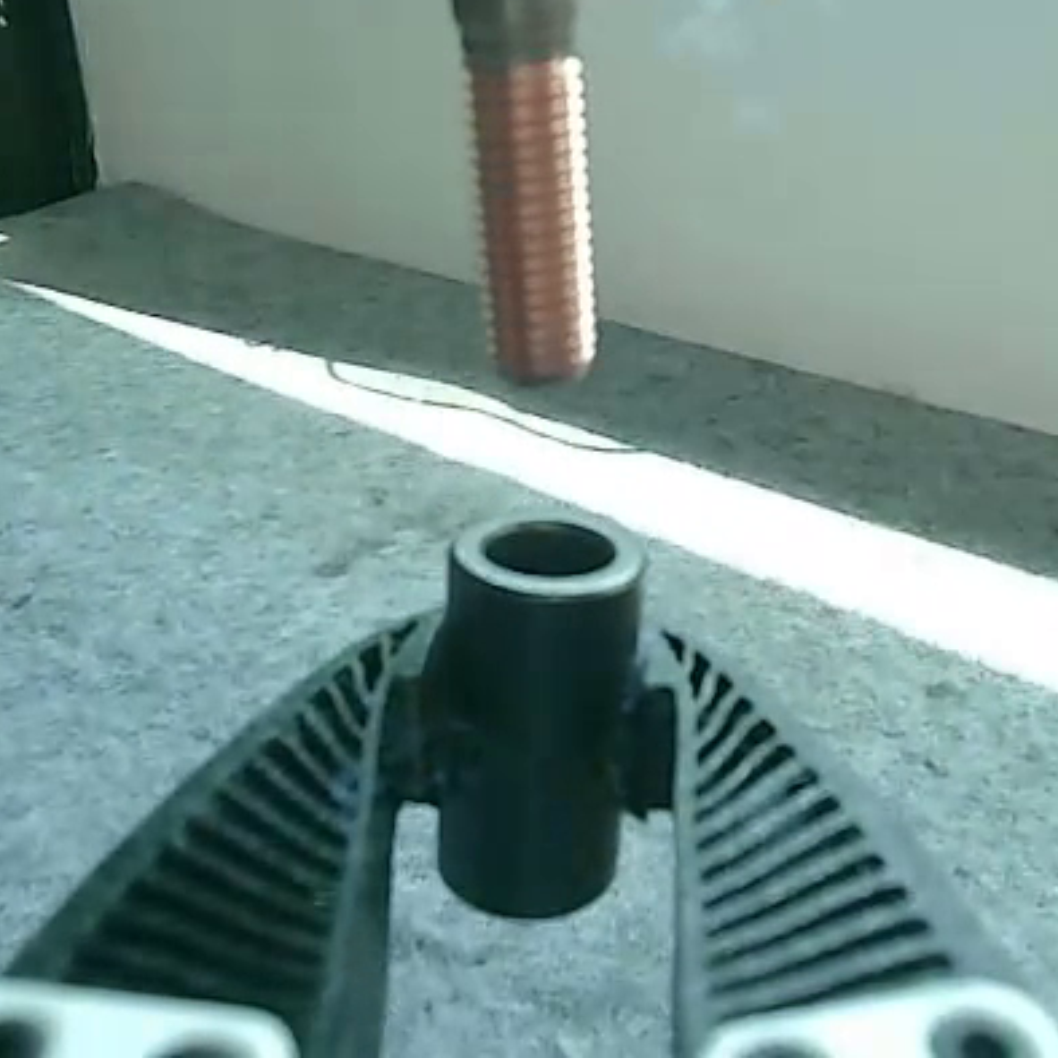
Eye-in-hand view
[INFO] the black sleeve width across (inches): 0.8
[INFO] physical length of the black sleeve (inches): 1.6
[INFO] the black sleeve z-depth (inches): 4.5
